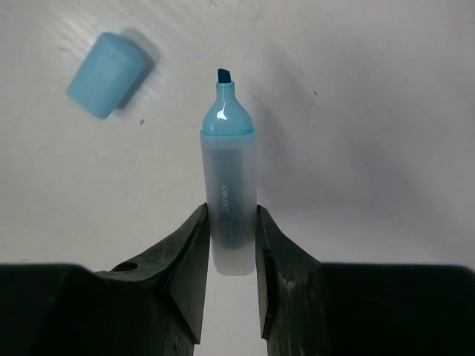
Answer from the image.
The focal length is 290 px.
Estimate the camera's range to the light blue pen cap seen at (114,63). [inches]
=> Its depth is about 5.2 in.
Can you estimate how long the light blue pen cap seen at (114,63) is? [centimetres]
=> Best guess, 4.0 cm.
